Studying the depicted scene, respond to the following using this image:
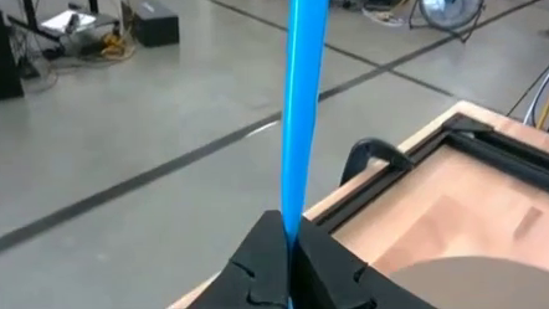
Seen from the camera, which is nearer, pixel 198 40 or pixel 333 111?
pixel 333 111

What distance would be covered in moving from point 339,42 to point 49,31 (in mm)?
2234

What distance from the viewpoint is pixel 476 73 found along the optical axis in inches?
123.74

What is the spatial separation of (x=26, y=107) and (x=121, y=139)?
643 mm

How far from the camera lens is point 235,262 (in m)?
0.075

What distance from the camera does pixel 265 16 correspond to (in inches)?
148.62

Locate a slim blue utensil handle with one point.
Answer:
(299,82)

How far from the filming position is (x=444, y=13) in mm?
3661

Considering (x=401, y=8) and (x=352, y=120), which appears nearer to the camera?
(x=352, y=120)

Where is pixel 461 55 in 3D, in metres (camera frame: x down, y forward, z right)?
(-0.832, 3.446, 1.561)

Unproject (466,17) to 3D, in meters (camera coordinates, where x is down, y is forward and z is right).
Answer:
(-1.201, 3.620, 1.683)

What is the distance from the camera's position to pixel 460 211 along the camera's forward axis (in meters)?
0.500

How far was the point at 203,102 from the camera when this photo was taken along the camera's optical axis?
239.7cm

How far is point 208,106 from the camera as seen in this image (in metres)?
2.362

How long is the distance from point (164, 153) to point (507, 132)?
5.214 ft

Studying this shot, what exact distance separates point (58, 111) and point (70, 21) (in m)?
0.971

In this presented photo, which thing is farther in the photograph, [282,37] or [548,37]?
[548,37]

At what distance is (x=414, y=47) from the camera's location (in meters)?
3.492
